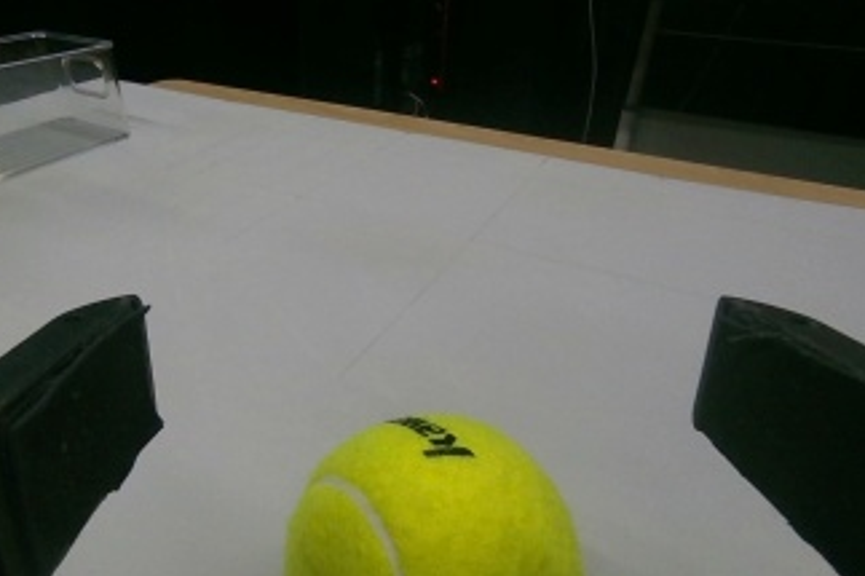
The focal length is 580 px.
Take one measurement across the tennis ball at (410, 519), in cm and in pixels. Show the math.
True span ≈ 5.6 cm
Opposite edges: (293, 519), (571, 519)
Span in the image = 571 − 293 = 278 px
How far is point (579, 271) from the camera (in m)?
0.30
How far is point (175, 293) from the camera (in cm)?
28.5
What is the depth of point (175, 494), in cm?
18.6
